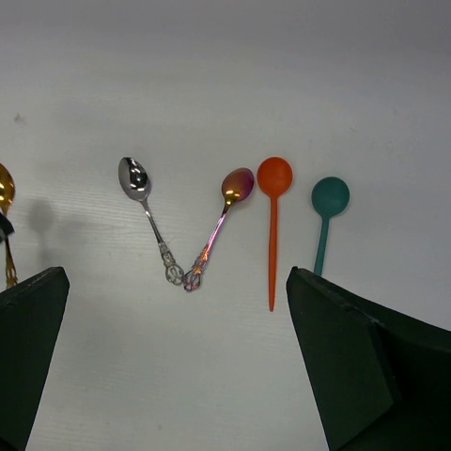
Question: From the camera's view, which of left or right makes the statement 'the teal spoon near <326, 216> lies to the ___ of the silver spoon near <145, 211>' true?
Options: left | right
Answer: right

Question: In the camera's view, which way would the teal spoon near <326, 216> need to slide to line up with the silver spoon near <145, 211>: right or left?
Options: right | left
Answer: left

